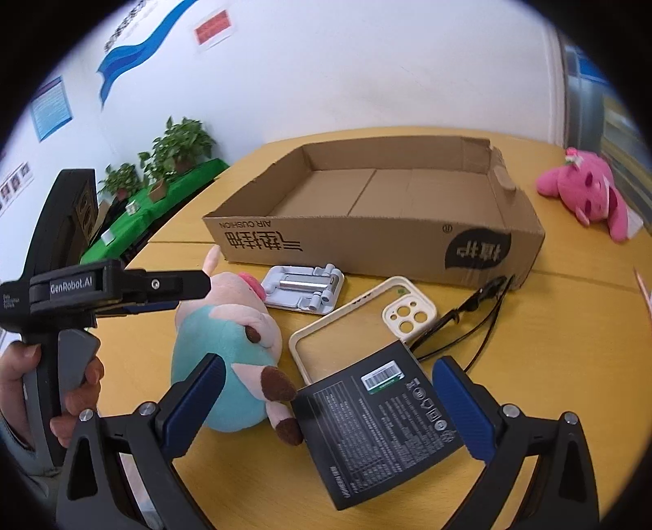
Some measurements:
Prompt: When you look at this picture and think about how far things are from the camera, which would you say is nearer, the green cloth near (178, 189) or the grey folding phone stand near (304, 292)?
Response: grey folding phone stand

Prompt: distance from camera to the cream phone case near (363, 330)? Report lengths in millimeters.
Response: 233

Prompt: Check the photo: how much farther is the point at (241, 189) than the point at (335, 244)? Report lengths in millimeters.
Response: 114

Prompt: I need to know: is the point at (209, 478) nearer the camera than the point at (241, 132) is? True or false?
Response: True

Prompt: I'd like the distance from the camera to the point at (159, 155). Report lengths in millimeters.
Response: 1083

Prompt: Answer this for the image: the point at (407, 155) closer to the camera than the point at (511, 120)? True or false?
Response: True

Prompt: Distance from the cream phone case near (363, 330) to the grey folding phone stand near (304, 292)? Report lengths in millimeters.
Response: 82

